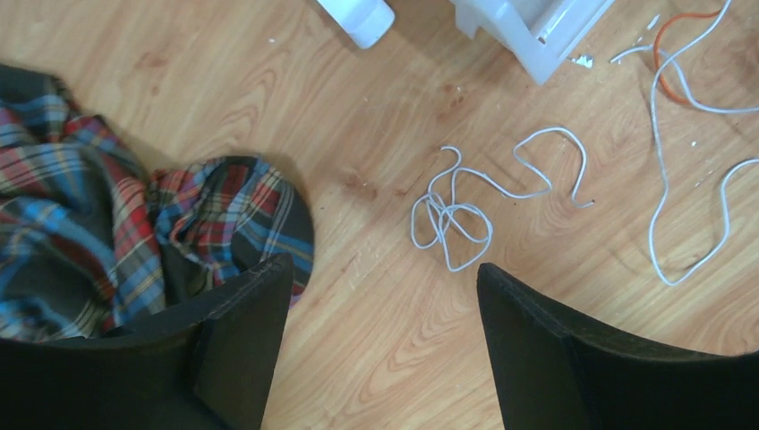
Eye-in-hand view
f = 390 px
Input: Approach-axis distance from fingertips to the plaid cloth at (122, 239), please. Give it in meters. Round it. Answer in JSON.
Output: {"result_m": 0.07}
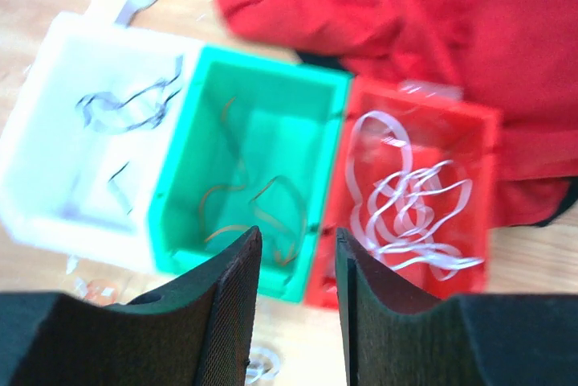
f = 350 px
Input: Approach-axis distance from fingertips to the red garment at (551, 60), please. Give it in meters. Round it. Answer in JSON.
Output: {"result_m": 0.14}
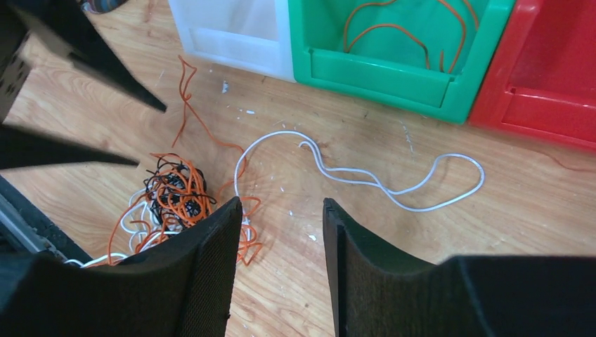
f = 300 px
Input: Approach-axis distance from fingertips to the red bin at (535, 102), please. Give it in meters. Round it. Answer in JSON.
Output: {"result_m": 0.04}
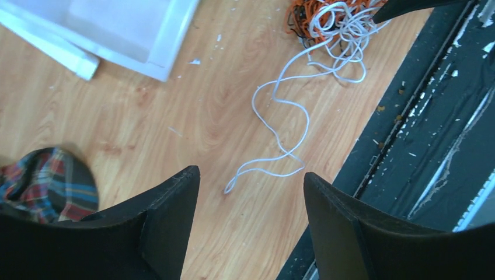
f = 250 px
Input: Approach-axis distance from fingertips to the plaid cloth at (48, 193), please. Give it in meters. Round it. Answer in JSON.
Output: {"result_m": 0.07}
